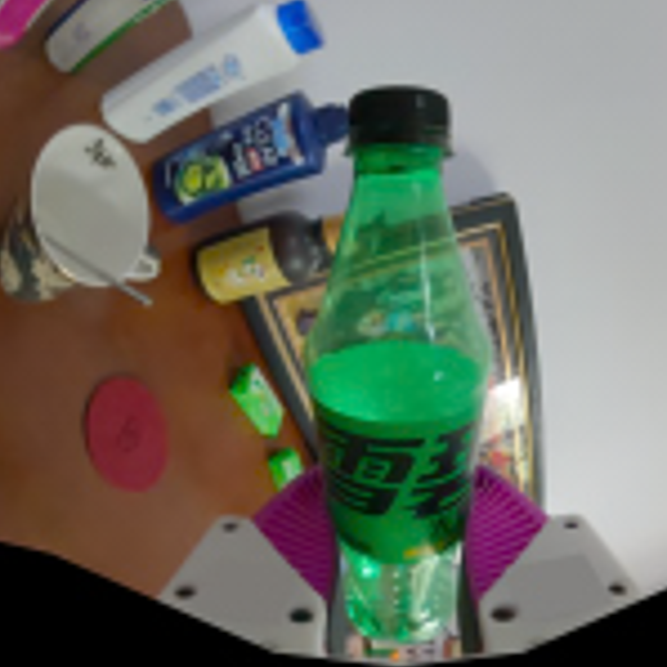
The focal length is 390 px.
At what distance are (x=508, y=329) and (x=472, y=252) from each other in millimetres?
117

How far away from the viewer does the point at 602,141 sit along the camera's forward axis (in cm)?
38.2

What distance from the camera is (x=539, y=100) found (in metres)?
0.380

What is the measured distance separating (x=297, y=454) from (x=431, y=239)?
0.450 m

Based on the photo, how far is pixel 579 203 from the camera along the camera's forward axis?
431mm

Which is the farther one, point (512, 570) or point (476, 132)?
point (476, 132)

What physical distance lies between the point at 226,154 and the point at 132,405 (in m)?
0.227

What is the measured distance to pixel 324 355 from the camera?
0.097 meters

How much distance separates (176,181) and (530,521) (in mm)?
377

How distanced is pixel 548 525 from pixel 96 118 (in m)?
0.419

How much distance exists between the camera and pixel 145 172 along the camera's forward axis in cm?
34.2

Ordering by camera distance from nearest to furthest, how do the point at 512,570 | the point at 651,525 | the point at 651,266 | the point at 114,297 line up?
the point at 512,570 < the point at 114,297 < the point at 651,266 < the point at 651,525

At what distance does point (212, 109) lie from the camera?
1.516ft

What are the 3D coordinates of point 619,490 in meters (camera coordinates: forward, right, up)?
(0.666, 0.635, -0.379)

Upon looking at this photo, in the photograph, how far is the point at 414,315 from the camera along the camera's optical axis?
8.7cm

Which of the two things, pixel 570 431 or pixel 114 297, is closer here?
pixel 114 297

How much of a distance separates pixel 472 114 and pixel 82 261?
0.449 m

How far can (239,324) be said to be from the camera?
47.9cm

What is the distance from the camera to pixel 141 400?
29.8cm

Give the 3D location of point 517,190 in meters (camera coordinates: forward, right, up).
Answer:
(0.444, 0.233, 0.187)

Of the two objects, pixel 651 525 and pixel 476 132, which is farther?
pixel 651 525

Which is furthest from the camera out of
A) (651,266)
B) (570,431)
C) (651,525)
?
(651,525)

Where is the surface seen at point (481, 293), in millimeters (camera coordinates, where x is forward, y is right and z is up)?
(472, 187, 51)
